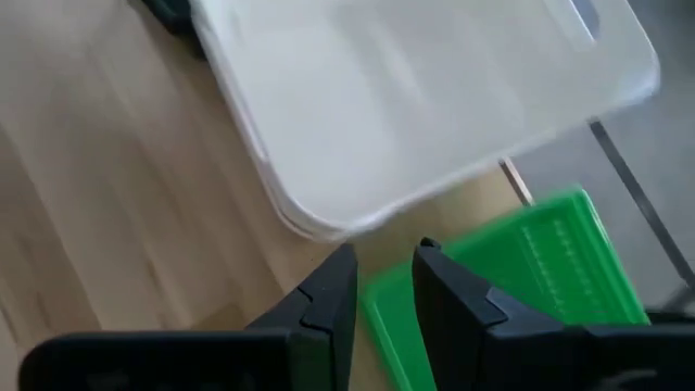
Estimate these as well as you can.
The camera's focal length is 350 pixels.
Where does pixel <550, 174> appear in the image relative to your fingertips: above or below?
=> Above.
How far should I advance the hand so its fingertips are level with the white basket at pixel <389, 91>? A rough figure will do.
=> About 19 cm.
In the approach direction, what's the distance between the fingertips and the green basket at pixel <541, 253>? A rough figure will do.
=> About 12 cm.
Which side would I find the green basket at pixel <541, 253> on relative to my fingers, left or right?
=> Right.
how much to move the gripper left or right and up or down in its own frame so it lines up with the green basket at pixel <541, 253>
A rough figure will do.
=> 12 cm to the right, then 7 cm down.
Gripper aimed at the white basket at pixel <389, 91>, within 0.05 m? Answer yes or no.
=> Yes.
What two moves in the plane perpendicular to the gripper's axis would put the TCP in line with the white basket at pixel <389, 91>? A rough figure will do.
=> 2 cm to the right, then 4 cm up.
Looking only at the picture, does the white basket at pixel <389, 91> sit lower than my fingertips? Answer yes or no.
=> No.
